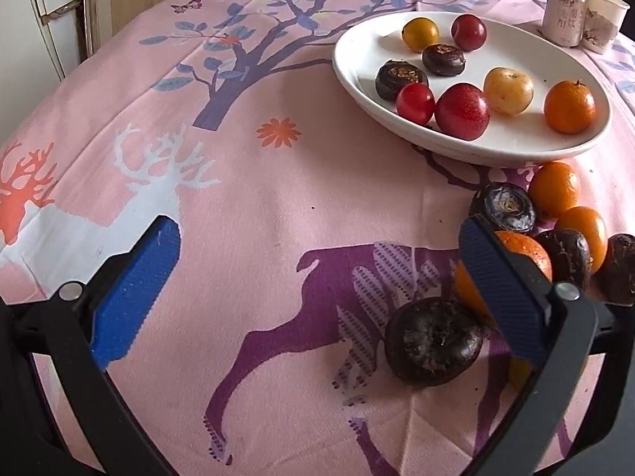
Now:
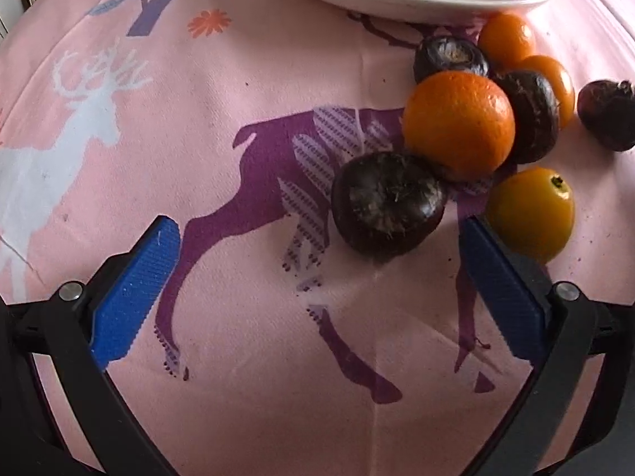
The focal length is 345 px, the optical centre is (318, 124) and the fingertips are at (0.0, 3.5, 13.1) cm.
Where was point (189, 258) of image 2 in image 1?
[246, 365]
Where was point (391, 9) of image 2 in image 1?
[455, 152]
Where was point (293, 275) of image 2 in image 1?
[341, 392]
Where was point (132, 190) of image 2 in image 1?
[193, 291]
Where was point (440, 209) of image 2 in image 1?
[477, 351]
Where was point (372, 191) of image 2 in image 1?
[423, 334]
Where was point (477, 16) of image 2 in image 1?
[531, 162]
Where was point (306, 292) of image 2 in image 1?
[351, 407]
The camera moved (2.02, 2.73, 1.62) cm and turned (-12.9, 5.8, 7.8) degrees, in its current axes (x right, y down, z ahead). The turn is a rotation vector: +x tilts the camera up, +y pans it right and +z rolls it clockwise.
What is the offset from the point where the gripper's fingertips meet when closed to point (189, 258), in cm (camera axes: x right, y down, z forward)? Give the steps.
Match in image 1: (246, 365)
Lens distortion: too large to triangulate
Estimated depth ≈ 12.6 cm
Right of the camera ≈ -5.3 cm
Down from the camera ≈ 5.5 cm
Offset = (right, down, depth) - fingertips = (-5.3, 5.5, 12.6) - (0.0, 3.5, 13.1) = (-5.3, 2.0, -0.5) cm
Is that point where the fingertips would close? no
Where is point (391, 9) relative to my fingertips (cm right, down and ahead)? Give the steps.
Match in image 1: (455, 152)
Lens distortion: too large to triangulate
Estimated depth ≈ 18.0 cm
Right of the camera ≈ 4.0 cm
Down from the camera ≈ -6.4 cm
Offset = (right, down, depth) - fingertips = (4.0, -6.4, 18.0) - (0.0, 3.5, 13.1) = (4.0, -9.9, 4.9) cm
Is that point where the fingertips would close? no
